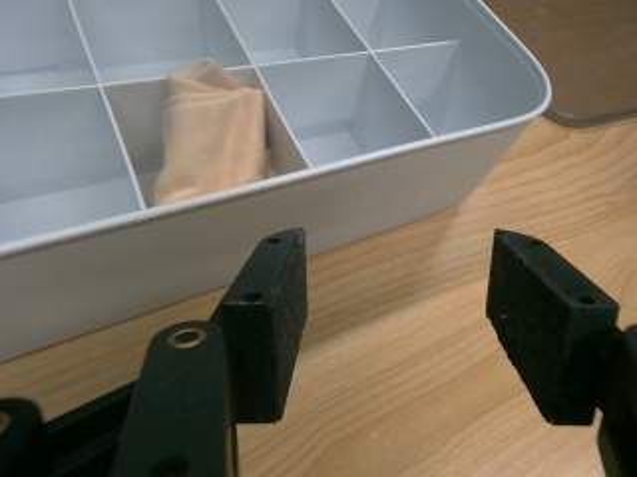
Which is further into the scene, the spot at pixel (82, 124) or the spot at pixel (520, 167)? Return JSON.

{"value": "spot at pixel (520, 167)"}

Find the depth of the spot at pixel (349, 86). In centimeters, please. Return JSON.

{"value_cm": 22.8}

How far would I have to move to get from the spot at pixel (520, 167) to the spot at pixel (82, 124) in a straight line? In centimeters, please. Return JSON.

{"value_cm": 24.6}

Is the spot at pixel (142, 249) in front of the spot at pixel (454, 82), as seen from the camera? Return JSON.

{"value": true}

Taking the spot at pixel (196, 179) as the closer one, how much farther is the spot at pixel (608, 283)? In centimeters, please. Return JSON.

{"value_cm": 5.6}

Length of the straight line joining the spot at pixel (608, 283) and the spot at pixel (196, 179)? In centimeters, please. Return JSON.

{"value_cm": 22.9}

